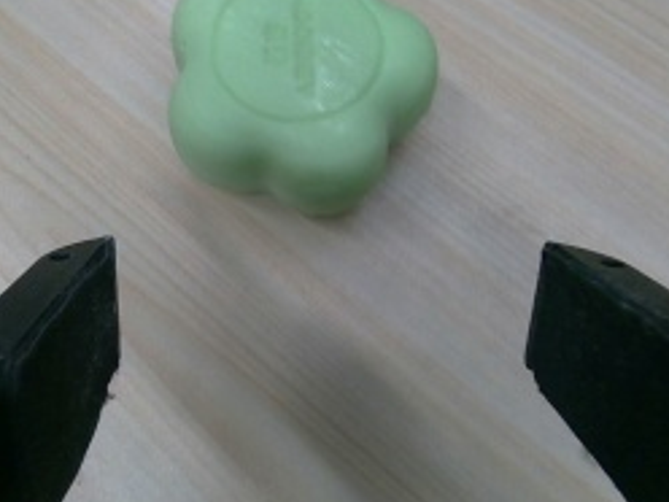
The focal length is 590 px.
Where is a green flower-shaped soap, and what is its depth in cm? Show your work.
Pixel: (308, 60)
Edges: (179, 79), (435, 79)
Apparent size = 435 - 179 = 256 px
Actual size ≈ 6.0 cm
Depth = focal length * actual size / apparent size = 590 * 6.0 / 256 = 13.8 cm
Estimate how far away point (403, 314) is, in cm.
15.4
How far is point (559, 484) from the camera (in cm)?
14.4
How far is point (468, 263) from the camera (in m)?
0.16
